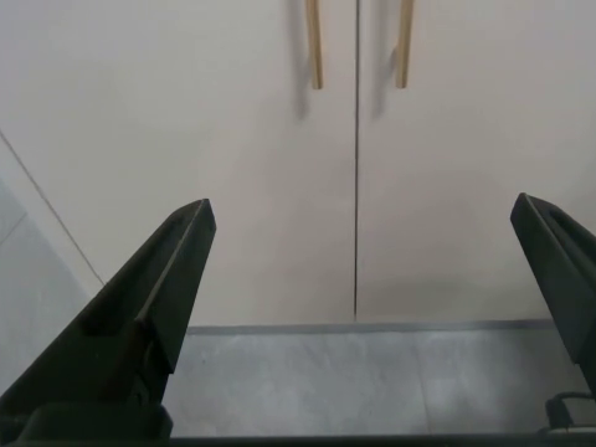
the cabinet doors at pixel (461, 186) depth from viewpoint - 46.8cm.
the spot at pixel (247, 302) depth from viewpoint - 65.6cm.
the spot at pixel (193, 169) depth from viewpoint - 47.8cm.
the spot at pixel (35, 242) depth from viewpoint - 58.5cm.
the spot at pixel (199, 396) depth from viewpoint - 74.7cm.
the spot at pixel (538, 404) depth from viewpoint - 67.1cm.
